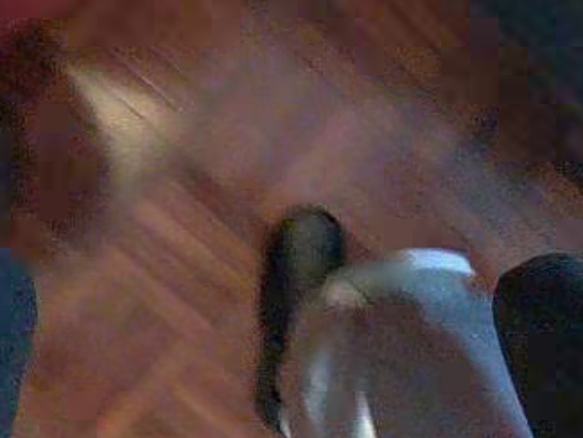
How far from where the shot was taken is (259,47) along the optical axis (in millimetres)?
606

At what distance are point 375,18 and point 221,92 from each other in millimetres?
142

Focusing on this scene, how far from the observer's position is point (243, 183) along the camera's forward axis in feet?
2.021

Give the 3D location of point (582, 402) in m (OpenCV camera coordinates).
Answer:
(0.033, 0.021, 0.085)

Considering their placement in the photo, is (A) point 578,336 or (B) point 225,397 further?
(B) point 225,397

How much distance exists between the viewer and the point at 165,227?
61.0 cm

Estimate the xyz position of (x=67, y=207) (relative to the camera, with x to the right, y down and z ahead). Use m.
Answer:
(-0.190, -0.010, 0.596)

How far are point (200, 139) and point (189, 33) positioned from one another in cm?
8.7

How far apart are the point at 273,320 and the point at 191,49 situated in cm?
23.5

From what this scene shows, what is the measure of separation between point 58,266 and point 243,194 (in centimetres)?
16.9

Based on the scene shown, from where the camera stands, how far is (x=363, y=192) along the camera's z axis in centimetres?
63.1

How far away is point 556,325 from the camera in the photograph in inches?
3.59

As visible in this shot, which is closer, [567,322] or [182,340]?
[567,322]

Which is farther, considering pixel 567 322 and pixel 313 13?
pixel 313 13

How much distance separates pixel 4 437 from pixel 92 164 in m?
0.540

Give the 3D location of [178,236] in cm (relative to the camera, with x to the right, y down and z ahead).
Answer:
(-9.7, 1.5, 61.2)

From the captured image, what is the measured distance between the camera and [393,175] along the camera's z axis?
24.94 inches

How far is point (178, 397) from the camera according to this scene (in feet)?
2.053

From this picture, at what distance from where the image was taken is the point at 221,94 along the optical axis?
60.6 cm

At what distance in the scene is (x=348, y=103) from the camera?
2.040 ft

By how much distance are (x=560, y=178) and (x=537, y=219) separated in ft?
0.133
